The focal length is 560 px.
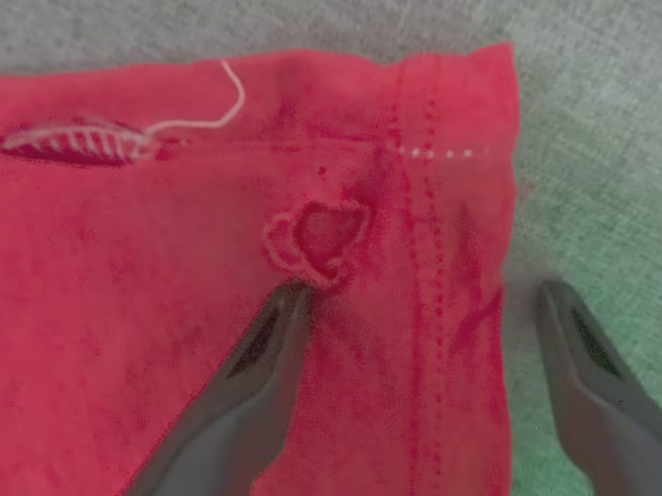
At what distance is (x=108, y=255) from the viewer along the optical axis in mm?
96

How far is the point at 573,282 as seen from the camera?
90 millimetres

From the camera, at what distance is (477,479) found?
9.7 cm

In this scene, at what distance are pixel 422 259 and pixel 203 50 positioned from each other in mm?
48

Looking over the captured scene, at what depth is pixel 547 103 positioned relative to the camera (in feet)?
0.284

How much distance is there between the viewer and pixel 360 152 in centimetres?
8.7

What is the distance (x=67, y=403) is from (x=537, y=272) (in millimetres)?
81

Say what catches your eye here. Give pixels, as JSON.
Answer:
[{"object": "loose white thread", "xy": [204, 124]}]

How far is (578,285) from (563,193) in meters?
0.016

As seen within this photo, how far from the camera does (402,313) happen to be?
0.091 meters

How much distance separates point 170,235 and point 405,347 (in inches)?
1.65

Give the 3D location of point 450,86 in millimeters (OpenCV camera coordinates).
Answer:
(18, -25, 83)

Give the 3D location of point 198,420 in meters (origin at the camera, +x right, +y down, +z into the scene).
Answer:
(-0.016, 0.021, 0.074)

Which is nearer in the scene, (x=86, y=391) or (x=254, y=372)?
(x=254, y=372)

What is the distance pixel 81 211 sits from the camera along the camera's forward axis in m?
0.095

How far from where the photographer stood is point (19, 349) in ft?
0.330
